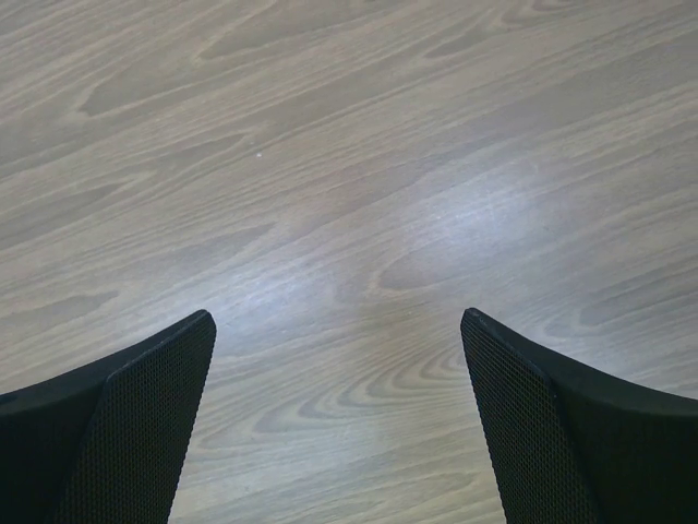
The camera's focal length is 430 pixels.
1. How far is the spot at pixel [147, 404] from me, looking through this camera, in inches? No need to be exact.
I'd estimate 4 inches.
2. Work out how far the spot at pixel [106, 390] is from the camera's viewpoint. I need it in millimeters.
Estimated at 87 millimeters.
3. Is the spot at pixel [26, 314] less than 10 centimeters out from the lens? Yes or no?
No
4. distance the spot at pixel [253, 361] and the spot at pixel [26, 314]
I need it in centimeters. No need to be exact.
Close to 19 centimeters.
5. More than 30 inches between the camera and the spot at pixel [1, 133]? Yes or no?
No
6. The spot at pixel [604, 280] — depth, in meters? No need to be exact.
Approximately 0.28 meters.
